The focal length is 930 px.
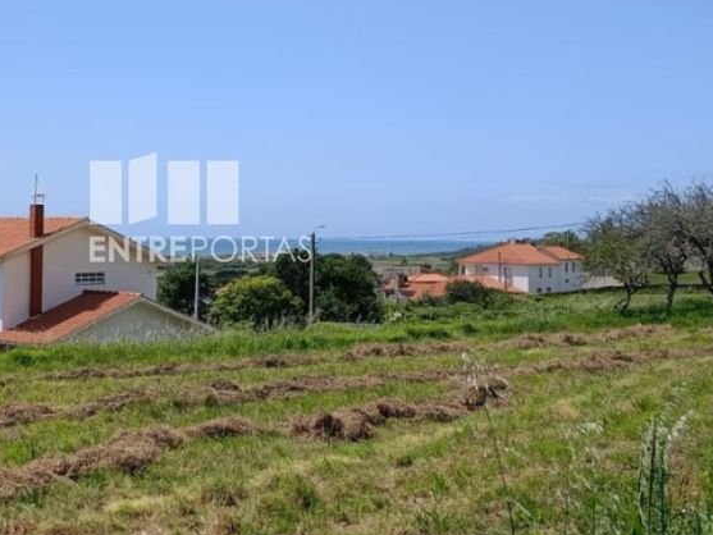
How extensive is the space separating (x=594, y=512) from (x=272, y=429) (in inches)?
210

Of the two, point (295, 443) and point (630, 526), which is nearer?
point (630, 526)

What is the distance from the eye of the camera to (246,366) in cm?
1576

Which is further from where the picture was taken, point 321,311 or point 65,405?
point 321,311

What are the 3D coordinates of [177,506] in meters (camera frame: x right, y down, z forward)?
(-1.23, 1.62, 6.34)

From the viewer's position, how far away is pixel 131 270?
3458 cm

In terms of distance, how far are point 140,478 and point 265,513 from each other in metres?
1.58

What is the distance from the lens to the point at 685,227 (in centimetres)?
2685

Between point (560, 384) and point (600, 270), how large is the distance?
16.6 meters

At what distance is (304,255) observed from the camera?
46.3 m

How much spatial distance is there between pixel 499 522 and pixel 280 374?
28.6 ft

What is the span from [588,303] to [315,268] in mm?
13400

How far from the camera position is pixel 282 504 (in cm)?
638

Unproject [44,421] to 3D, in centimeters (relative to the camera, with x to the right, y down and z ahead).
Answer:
(-344, 171, 999)

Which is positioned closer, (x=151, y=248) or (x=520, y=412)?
(x=520, y=412)

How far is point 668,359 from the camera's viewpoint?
16.8 m

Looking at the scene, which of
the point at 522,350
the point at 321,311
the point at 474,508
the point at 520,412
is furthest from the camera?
the point at 321,311

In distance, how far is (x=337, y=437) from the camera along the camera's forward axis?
930 centimetres

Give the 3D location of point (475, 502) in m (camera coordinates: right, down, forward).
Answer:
(0.75, 1.55, 6.53)

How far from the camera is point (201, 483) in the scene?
23.1ft

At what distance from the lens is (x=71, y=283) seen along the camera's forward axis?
32024 millimetres

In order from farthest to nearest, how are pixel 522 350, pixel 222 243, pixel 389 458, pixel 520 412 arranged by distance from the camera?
pixel 222 243 → pixel 522 350 → pixel 520 412 → pixel 389 458

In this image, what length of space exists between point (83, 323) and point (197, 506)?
77.4ft
